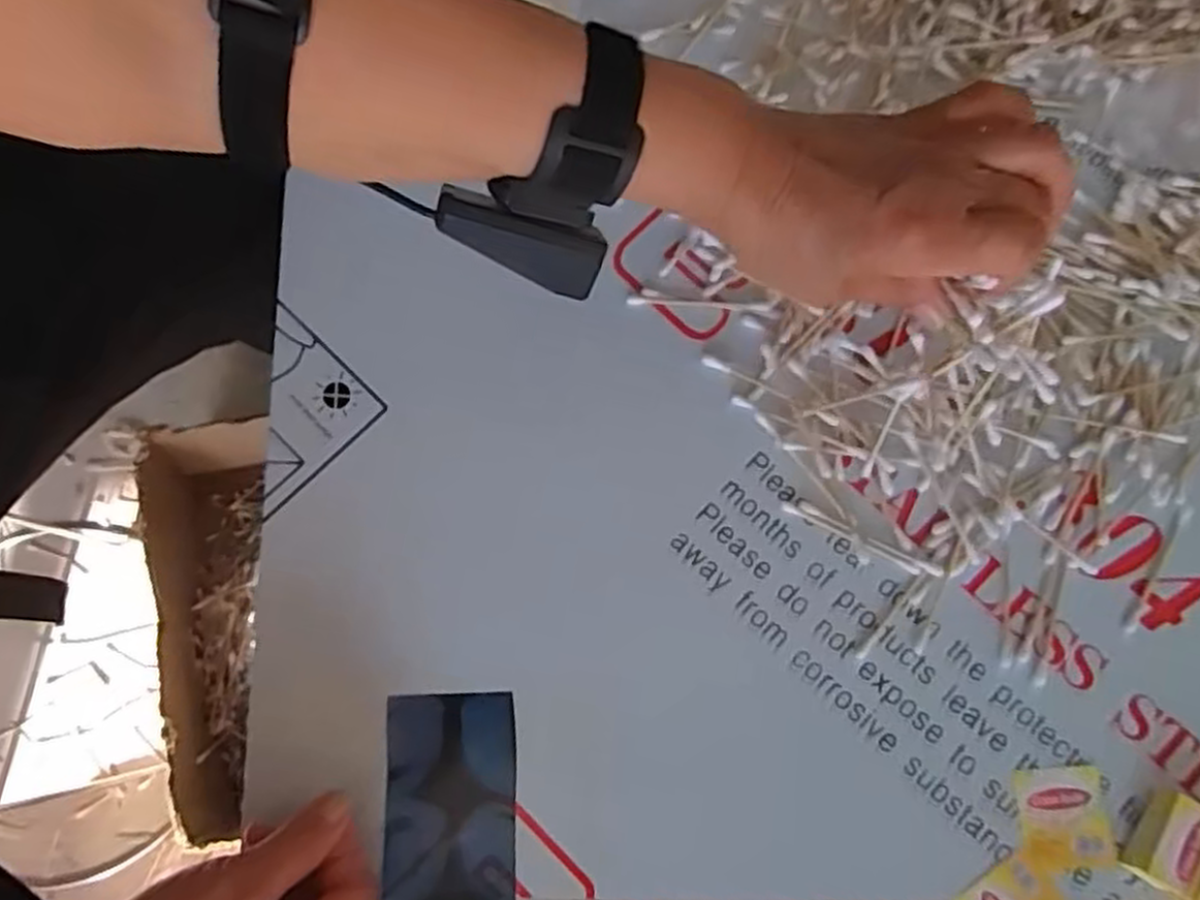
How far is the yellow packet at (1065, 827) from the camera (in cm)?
37.7
